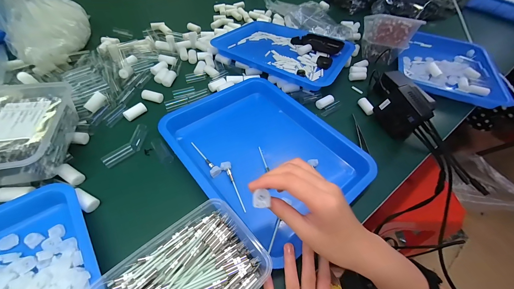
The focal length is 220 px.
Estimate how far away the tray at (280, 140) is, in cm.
40.5
